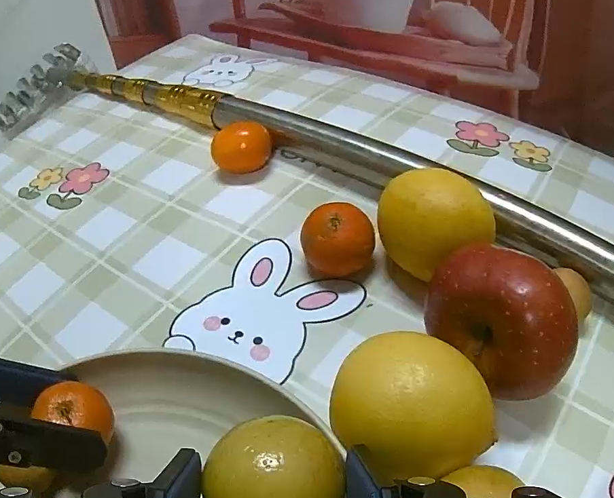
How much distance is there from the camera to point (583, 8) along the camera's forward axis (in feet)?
1.41

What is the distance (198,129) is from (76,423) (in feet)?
0.90

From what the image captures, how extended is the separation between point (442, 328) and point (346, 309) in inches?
2.51

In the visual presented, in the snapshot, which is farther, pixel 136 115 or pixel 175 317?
pixel 136 115

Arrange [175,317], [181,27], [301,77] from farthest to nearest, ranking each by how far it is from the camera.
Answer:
[181,27] → [301,77] → [175,317]

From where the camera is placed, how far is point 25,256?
307 millimetres

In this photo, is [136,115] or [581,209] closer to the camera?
[581,209]

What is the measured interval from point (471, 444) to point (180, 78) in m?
0.44

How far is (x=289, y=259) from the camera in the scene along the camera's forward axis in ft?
0.90

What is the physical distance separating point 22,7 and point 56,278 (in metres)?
1.17

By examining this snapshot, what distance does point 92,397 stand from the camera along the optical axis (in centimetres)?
18.2

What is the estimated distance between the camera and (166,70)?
505mm

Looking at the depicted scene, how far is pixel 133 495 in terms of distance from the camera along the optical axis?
9.3cm

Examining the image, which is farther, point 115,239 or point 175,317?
point 115,239

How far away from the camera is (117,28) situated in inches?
31.36

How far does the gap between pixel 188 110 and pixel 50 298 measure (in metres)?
0.19

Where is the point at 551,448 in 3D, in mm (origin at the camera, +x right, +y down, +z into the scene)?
(104, 79, 184)

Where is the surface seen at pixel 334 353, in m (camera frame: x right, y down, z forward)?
(0.013, 0.047, 0.229)

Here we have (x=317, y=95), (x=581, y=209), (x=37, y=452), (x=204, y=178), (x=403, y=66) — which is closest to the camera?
(x=37, y=452)

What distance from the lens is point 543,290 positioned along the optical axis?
17.5cm

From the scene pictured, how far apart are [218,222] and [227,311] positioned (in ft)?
0.23

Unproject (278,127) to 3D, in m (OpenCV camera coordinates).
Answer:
(-0.018, -0.082, 0.337)

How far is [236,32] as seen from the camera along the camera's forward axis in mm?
703
